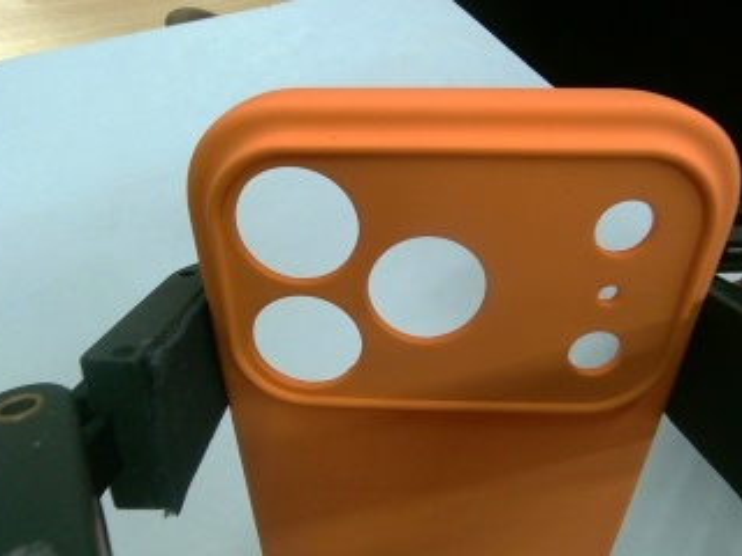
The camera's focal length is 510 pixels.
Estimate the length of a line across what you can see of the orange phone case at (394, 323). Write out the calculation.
Actual size ≈ 7.4 cm
Edge pixels: (214, 323), (692, 323)
Apparent size = 692 - 214 = 478 px
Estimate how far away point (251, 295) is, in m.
0.078
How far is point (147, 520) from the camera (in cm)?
19.6
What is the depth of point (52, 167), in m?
0.263
